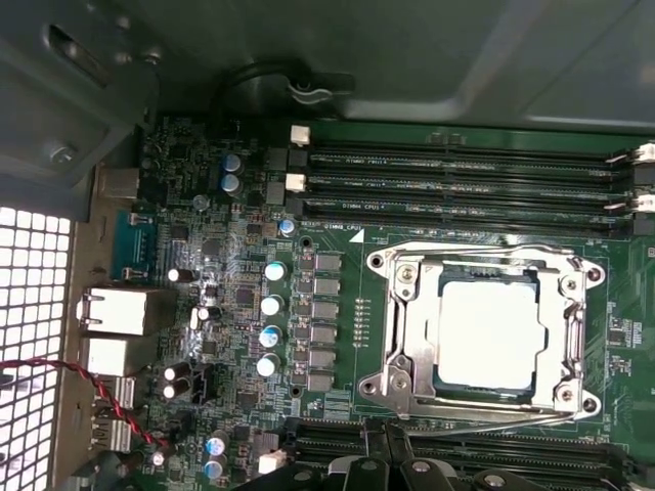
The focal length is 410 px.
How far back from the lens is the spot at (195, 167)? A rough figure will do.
Approximately 19 centimetres.

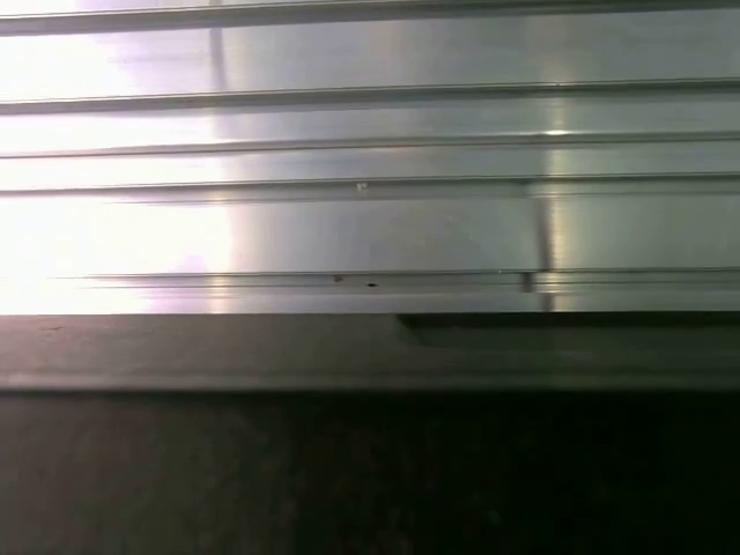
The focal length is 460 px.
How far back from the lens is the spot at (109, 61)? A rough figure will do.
Approximately 18 centimetres.

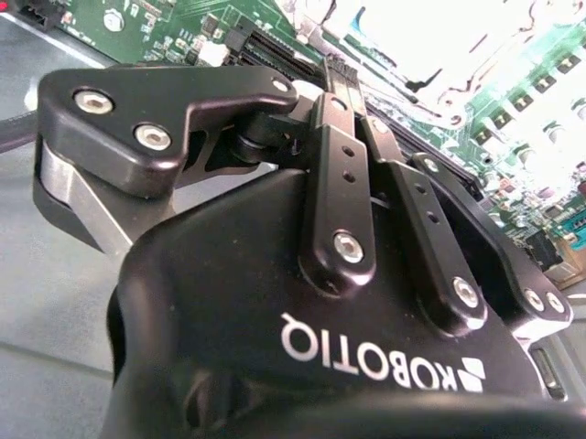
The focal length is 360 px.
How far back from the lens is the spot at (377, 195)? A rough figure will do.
Approximately 12 centimetres.

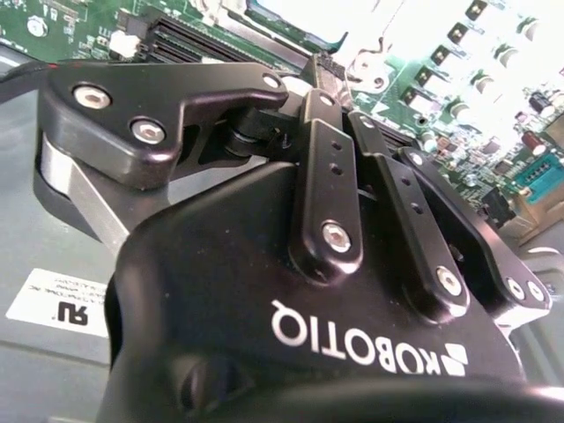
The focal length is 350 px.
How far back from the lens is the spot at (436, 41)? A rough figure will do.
Approximately 15 centimetres.

